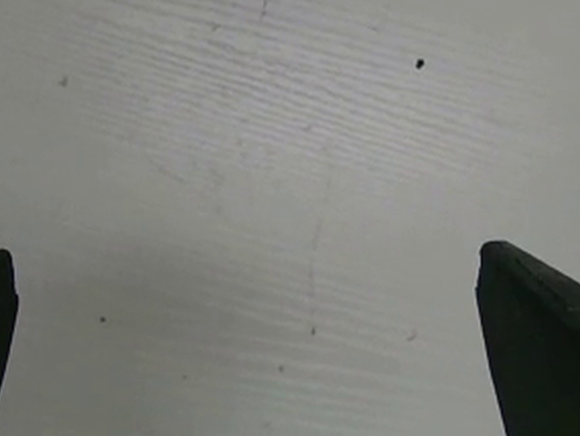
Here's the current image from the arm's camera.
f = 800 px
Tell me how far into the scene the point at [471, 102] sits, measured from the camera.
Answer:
29.8 centimetres
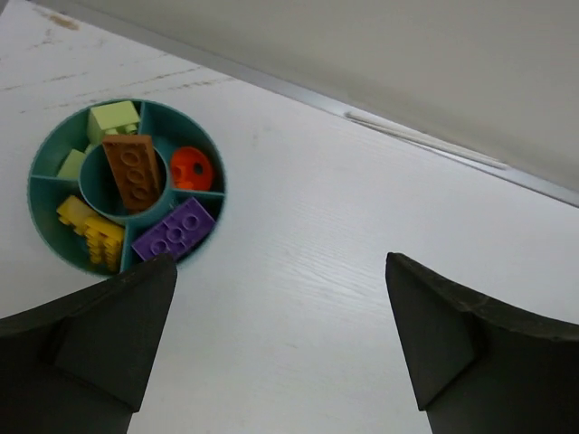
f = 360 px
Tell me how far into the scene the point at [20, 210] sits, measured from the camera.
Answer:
34.5 centimetres
